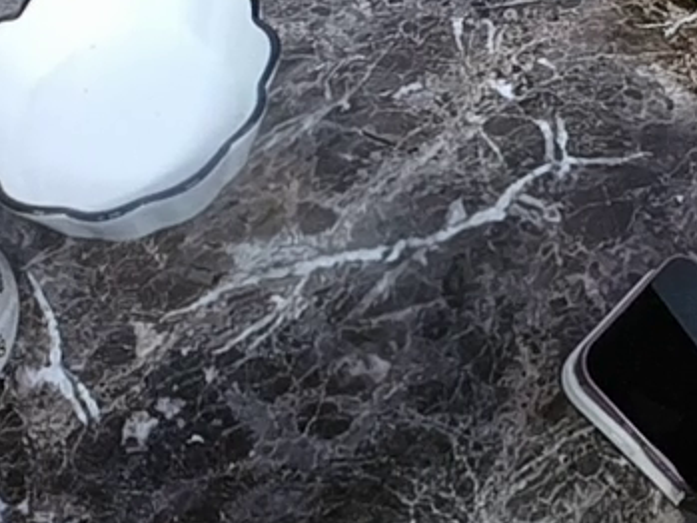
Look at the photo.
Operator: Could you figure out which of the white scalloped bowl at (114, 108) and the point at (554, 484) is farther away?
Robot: white scalloped bowl at (114, 108)
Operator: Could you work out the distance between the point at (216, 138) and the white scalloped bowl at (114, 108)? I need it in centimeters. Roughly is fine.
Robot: 5
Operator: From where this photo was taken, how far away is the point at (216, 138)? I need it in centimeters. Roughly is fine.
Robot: 28
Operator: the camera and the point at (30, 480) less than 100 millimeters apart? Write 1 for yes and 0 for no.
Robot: 0
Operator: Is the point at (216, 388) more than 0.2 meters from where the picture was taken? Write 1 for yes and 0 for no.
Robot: 1
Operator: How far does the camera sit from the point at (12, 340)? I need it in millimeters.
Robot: 248
